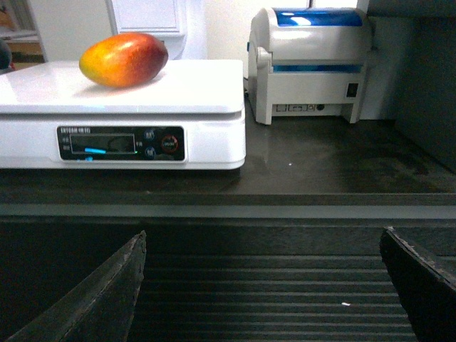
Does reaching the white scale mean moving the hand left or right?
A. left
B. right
A.
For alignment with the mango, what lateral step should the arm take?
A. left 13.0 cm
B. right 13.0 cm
A.
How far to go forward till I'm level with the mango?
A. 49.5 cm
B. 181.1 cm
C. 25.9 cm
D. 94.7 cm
C.
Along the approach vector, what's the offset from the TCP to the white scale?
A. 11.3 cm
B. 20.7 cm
B.
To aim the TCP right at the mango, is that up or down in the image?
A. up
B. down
A.
